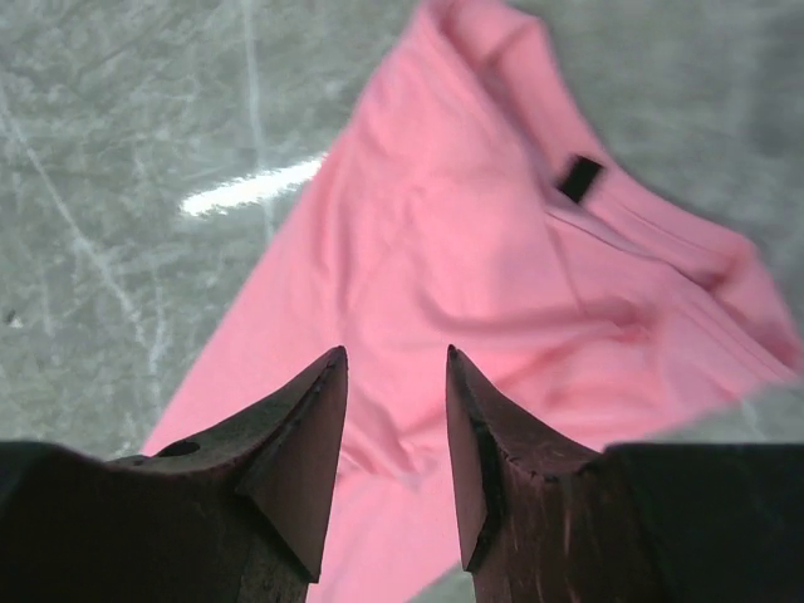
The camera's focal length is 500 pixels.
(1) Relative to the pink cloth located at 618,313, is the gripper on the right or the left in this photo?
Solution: Left.
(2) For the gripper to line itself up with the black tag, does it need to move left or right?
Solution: Right.
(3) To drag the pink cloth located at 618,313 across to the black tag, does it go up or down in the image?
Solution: Up.
